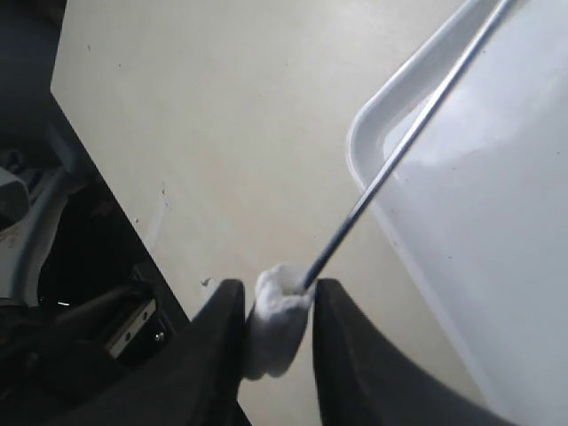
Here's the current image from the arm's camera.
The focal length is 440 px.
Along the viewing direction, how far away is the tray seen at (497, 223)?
0.207m

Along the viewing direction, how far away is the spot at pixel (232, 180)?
0.362m

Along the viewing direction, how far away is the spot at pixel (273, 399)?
0.324m

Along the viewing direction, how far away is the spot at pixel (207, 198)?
0.389m

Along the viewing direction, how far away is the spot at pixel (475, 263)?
0.214m

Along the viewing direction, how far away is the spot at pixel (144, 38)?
0.479m

